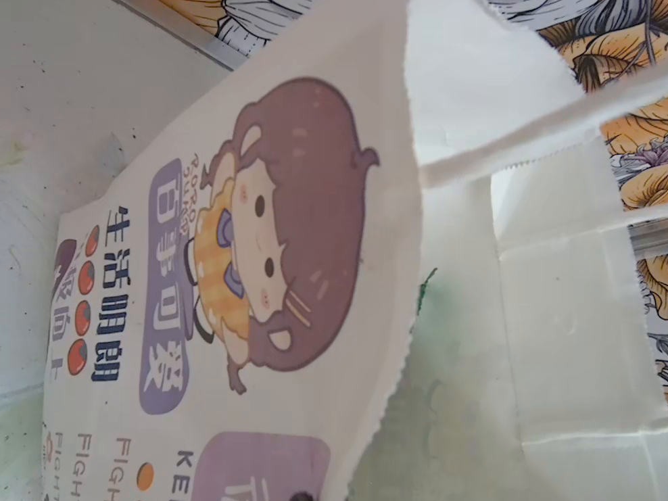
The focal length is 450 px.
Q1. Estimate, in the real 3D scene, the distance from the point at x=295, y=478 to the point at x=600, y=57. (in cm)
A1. 49.0

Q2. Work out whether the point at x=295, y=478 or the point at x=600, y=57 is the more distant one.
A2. point at x=600, y=57

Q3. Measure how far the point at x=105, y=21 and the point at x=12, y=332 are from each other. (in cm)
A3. 22.5

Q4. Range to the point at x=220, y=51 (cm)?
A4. 43.0

